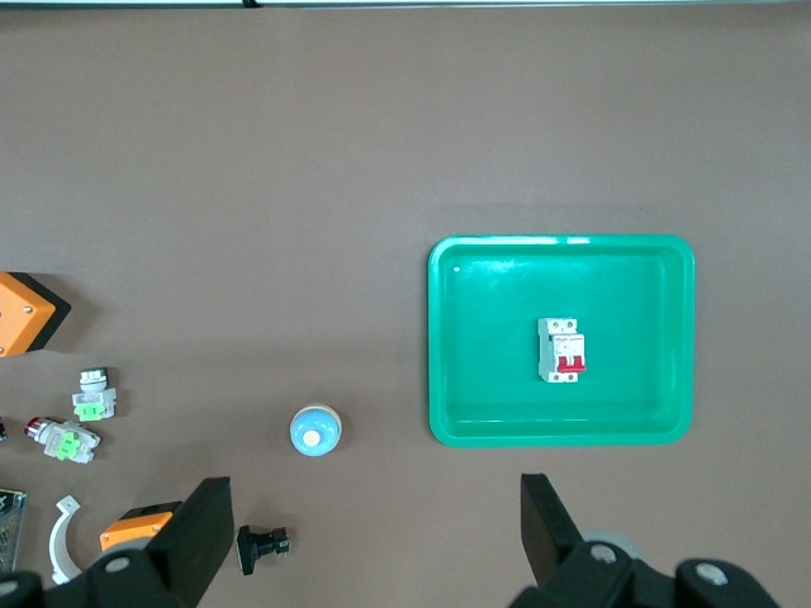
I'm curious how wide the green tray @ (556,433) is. 33.7 cm or so.
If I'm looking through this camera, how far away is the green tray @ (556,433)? That's 62.0 cm.
